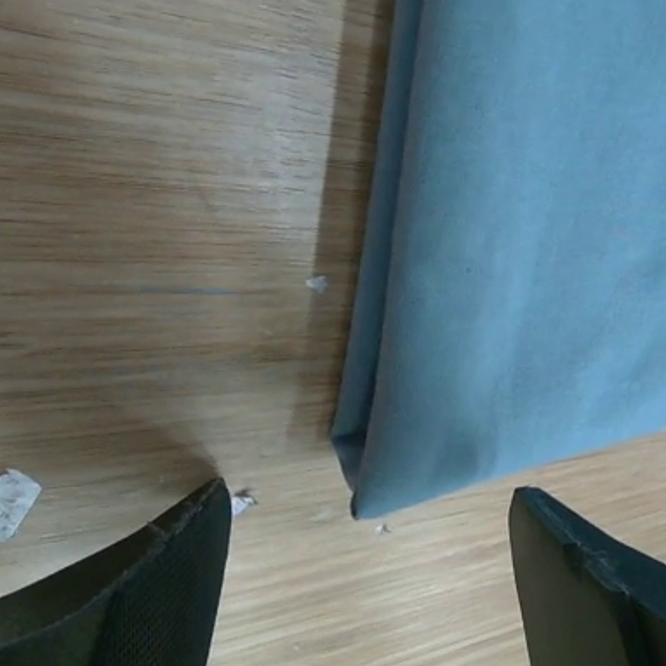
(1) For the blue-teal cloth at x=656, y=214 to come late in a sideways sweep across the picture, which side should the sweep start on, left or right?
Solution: left
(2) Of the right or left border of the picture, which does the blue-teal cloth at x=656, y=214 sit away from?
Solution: left
